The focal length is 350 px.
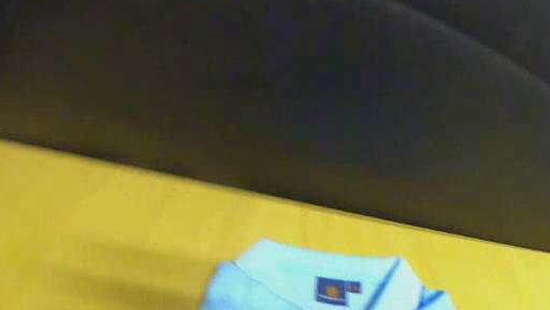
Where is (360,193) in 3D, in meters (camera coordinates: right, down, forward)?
(0.083, 0.042, 0.328)

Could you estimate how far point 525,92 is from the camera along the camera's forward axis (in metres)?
0.223

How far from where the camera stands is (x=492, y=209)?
314mm

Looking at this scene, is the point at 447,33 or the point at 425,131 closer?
the point at 447,33

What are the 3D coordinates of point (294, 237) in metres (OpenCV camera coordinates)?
(0.016, 0.086, 0.315)

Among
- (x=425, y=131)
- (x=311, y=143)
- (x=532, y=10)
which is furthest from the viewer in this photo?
(x=311, y=143)

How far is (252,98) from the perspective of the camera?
0.272 metres

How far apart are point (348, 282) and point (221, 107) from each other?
19.4 cm

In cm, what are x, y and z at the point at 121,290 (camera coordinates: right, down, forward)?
(-12.5, 10.1, 22.5)

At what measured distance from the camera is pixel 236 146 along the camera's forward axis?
310mm

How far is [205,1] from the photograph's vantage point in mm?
219

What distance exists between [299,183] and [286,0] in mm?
194

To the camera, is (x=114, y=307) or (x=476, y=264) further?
(x=476, y=264)

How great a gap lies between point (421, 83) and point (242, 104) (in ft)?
0.458

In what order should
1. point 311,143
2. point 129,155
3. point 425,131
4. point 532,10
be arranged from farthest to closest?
point 129,155, point 311,143, point 425,131, point 532,10

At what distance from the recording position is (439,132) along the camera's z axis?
264 millimetres

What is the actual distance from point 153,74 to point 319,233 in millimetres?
228

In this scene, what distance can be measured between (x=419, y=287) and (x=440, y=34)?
0.788 feet

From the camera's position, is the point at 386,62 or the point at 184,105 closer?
the point at 386,62

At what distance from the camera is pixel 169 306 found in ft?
0.722

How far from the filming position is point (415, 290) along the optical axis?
258 mm

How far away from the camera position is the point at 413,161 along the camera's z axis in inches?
11.36

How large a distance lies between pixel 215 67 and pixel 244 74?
2.4 cm
